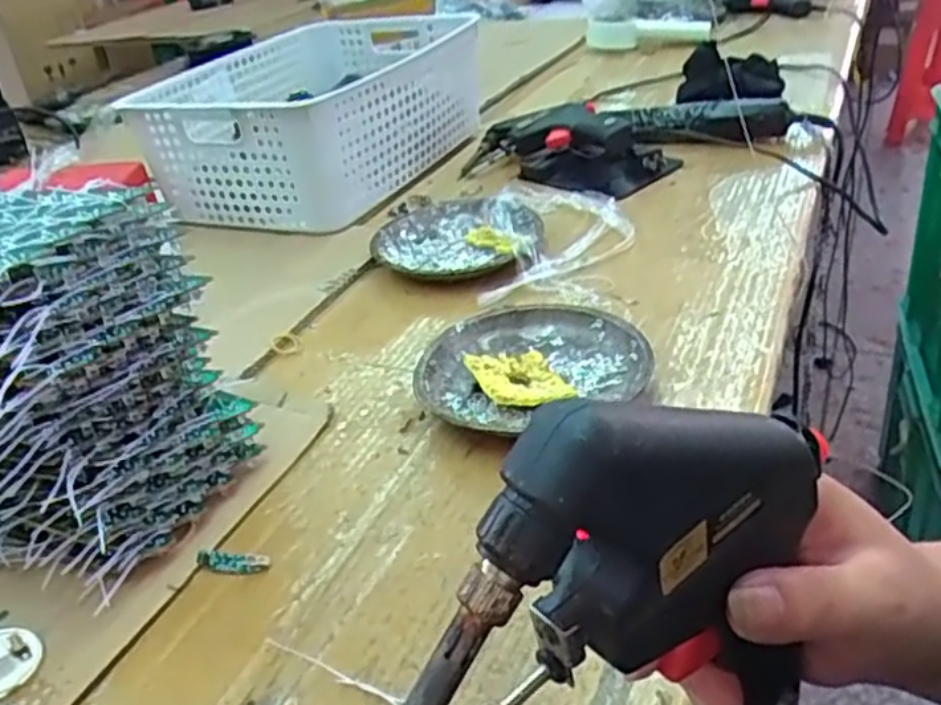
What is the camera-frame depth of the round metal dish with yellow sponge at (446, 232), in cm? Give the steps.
Opposite edges: (371, 256), (543, 221)
Physical size parallel to the image plane ≈ 15.7 cm
Size in pixels = sqrt((543 - 371)^2 + (256 - 221)^2) = 176 px
Focal length ≈ 830 px
Depth = focal length * physical size / size in pixels = 830 * 15.7 / 176 = 74.0 cm
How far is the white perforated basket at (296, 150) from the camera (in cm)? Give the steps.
Opposite edges: (141, 153), (477, 19)
Physical size parallel to the image plane ≈ 41.4 cm
Size in pixels = sqrt((477 - 141)^2 + (153 - 19)^2) = 362 px
Depth = focal length * physical size / size in pixels = 830 * 41.4 / 362 = 94.9 cm
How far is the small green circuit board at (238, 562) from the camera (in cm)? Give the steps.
Opposite edges: (196, 559), (269, 566)
Physical size parallel to the image plane ≈ 3.8 cm
Size in pixels = sqrt((269 - 196)^2 + (566 - 559)^2) = 73 px
Depth = focal length * physical size / size in pixels = 830 * 3.8 / 73 = 43.2 cm
